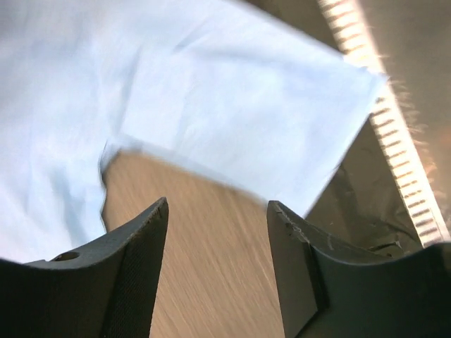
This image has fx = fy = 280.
Is the cloth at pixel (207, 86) beyond where the jaws end up after a 8cm advance along their pointing direction? Yes.
I'm aiming for the cloth: left or right from here? Left.
